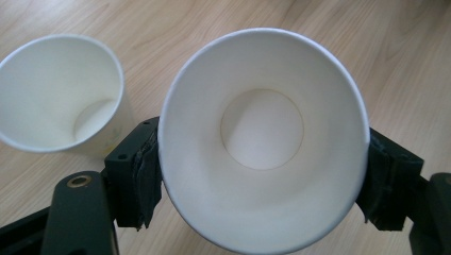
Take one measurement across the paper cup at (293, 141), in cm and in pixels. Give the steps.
True span ~ 7.3 cm
Edges: (159, 141), (368, 141)
Span in pixels = 368 - 159 = 209 px
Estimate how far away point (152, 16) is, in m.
0.247
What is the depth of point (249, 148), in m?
0.140
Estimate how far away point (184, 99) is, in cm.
9.1
